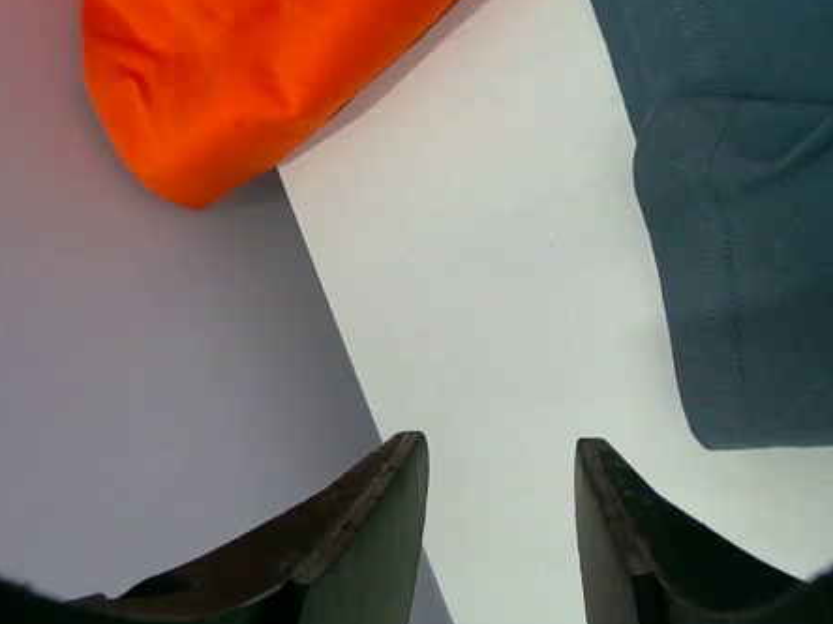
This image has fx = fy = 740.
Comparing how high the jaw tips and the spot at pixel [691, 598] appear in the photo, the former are higher.
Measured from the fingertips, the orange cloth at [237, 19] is 21.5 centimeters away.
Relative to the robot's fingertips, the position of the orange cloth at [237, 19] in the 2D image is higher.
